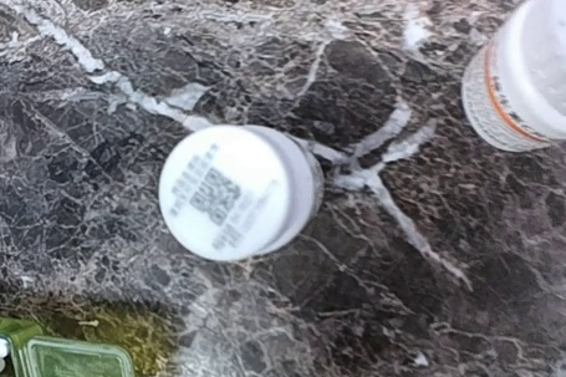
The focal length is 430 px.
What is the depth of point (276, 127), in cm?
12.5
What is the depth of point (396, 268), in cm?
11.6
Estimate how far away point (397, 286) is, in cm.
11.6
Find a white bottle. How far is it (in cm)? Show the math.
Pixel: (240, 187)
Opposite edges: (241, 126), (241, 259)
Span in pixels = 259 - 126 = 133 px
Real span ~ 2.4 cm
Distance from the camera = focal length * real span / span in pixels = 430 * 2.4 / 133 = 7.8 cm
